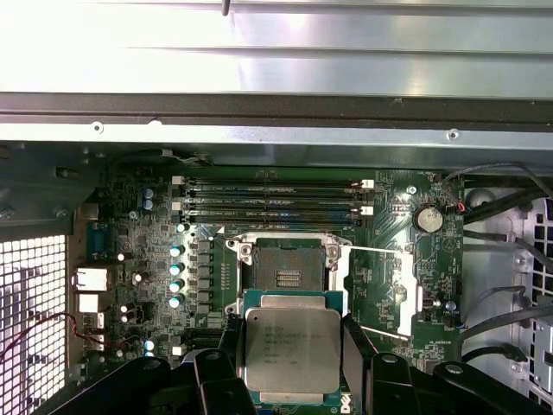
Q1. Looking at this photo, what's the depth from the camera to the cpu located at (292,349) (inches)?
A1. Approx. 6.0 in.

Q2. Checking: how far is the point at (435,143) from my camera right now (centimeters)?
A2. Approx. 13.2 cm.

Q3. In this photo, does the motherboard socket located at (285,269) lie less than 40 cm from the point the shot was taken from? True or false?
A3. True.

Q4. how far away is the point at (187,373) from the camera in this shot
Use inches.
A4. Approx. 4.1 in.

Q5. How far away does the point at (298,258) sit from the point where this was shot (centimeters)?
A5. Approx. 28.0 cm.

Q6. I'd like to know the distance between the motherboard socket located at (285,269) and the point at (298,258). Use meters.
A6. Approx. 0.014 m.

